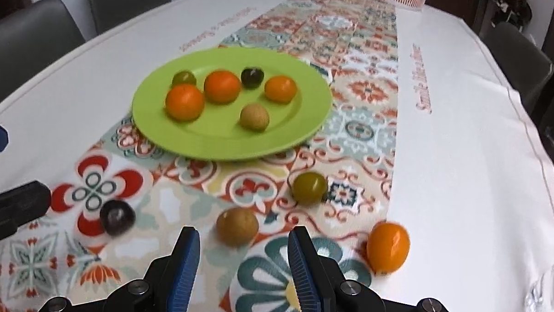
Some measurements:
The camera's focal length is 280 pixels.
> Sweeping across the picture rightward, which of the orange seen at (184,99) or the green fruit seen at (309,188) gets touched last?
The green fruit
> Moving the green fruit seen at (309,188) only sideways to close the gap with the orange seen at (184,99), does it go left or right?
Left
